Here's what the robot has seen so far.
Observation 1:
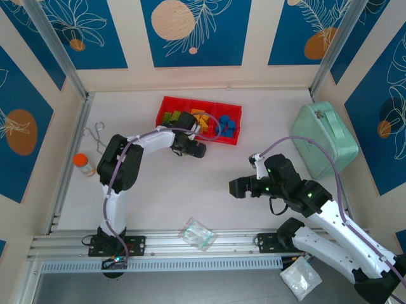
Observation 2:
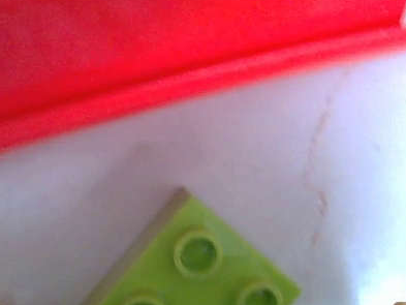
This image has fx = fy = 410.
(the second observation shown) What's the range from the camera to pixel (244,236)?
10.1cm
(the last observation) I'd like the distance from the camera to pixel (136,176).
9.6cm
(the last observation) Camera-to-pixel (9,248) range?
9.2cm
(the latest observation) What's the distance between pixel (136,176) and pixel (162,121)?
1.4cm
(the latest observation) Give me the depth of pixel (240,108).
10.0cm
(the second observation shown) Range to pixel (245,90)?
10.0cm
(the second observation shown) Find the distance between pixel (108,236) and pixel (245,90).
4.8cm
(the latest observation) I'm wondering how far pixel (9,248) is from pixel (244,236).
5.6cm
